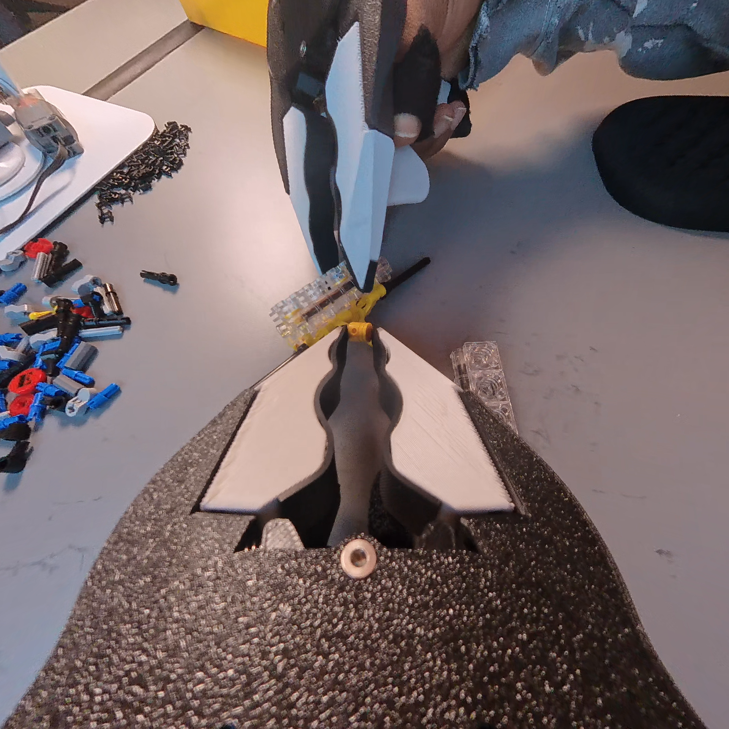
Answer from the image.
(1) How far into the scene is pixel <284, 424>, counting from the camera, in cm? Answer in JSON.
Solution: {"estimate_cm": 8.4}
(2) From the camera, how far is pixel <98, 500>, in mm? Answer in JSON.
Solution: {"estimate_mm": 147}
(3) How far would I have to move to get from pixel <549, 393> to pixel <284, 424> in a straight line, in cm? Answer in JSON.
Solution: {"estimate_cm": 14.6}
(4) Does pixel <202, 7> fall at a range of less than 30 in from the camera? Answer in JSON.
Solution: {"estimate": true}
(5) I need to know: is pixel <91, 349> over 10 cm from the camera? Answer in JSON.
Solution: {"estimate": true}
